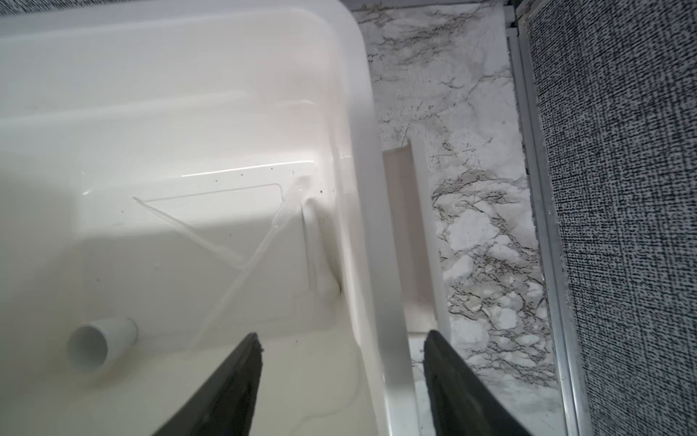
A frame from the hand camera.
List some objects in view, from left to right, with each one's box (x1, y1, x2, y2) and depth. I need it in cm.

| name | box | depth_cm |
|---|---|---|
| white plastic tube | [66, 318, 138, 372] | 22.7 |
| white plastic stick | [133, 197, 245, 269] | 27.0 |
| white plastic stick | [186, 177, 310, 354] | 27.6 |

